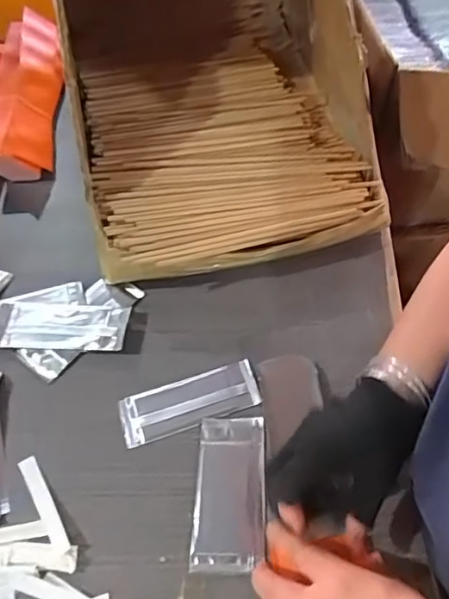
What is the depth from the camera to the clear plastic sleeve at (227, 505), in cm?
43.4
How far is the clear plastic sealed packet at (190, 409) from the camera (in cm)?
47.5
